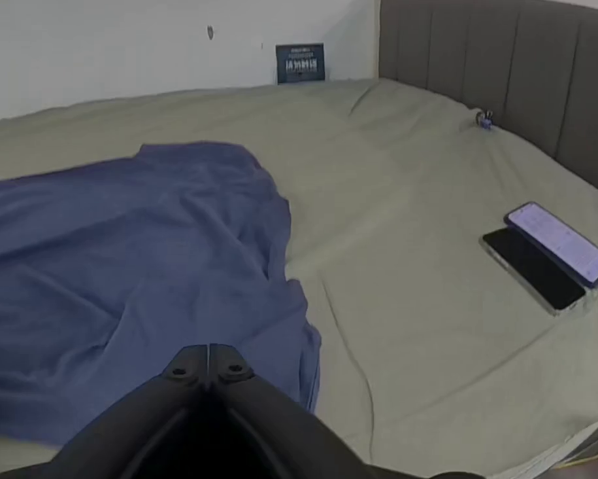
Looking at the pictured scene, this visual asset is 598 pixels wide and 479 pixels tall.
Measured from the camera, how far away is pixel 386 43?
110.0 cm

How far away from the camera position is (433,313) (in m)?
0.354

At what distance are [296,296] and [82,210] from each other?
31.9 cm

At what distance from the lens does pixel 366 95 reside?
36.66 inches

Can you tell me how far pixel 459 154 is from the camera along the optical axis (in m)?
0.620

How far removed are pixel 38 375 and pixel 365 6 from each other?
1394 mm

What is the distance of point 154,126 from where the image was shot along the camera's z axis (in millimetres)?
745

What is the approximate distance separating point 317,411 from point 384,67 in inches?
45.55

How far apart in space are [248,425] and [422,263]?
37.0cm

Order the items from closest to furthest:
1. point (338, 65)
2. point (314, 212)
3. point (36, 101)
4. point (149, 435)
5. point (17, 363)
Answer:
point (149, 435)
point (17, 363)
point (314, 212)
point (36, 101)
point (338, 65)

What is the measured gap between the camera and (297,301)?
13.72 inches

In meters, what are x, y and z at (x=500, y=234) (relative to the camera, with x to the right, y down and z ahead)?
(0.267, 0.001, 0.454)

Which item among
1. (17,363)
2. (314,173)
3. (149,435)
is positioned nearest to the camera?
(149,435)

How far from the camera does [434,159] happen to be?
605 millimetres

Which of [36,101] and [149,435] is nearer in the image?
[149,435]

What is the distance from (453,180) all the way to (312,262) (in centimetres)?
29.8

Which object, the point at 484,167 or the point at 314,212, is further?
the point at 484,167

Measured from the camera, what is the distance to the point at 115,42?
3.203 feet

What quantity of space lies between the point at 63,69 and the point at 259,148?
0.867m

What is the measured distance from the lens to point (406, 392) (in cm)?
28.3

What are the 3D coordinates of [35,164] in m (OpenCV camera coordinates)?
(-0.501, -0.136, 0.575)

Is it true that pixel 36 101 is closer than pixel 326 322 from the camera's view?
No

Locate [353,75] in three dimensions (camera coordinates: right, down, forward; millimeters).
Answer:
(225, -595, 1293)
